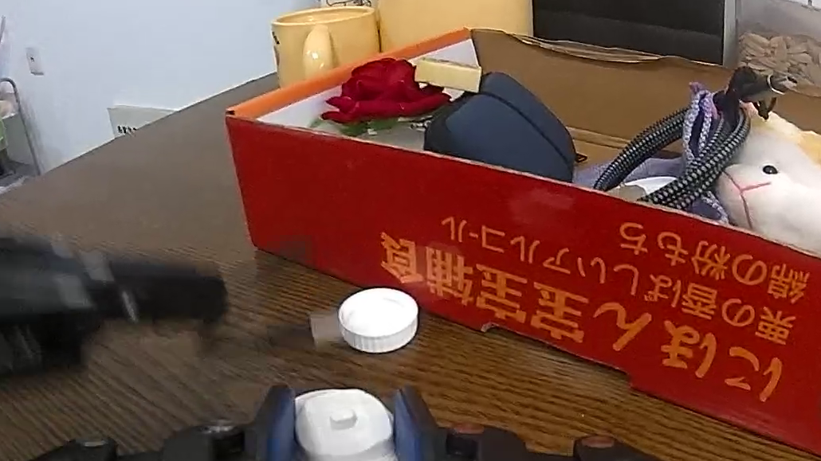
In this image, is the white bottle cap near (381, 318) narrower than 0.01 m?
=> No.
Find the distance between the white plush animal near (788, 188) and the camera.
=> Approx. 0.175 m.
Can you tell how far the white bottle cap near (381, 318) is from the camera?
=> Approx. 0.222 m.
